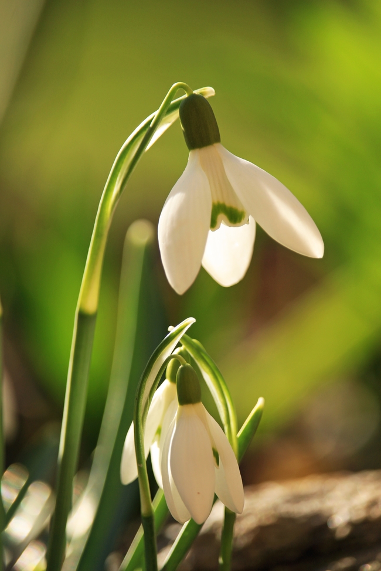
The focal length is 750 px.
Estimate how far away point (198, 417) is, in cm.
10.6
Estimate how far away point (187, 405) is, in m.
0.106
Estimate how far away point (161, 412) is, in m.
0.115
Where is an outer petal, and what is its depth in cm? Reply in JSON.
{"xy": [186, 225], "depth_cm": 9.9}
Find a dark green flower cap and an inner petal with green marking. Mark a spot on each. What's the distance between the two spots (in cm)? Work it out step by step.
Dark green flower cap: at (198, 122), depth ≈ 10.7 cm
Inner petal with green marking: at (221, 191), depth ≈ 10.6 cm
Difference across the image ≈ 1.0 cm
Depth difference = 10.7 - 10.6 = 0.1 cm
Total distance = sqrt(difference across the image^2 + depth difference^2) = sqrt(1.0^2 + 0.1^2) = 1.0 cm
